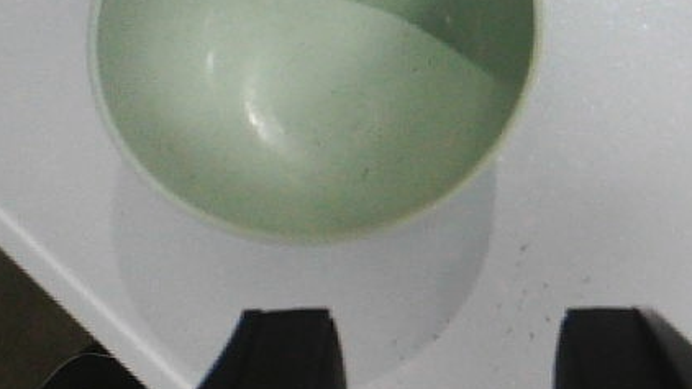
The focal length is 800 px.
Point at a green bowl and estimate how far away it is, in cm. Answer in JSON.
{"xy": [314, 30], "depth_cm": 28.0}
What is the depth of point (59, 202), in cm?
28.9
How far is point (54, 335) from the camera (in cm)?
98.8
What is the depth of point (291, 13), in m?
0.279
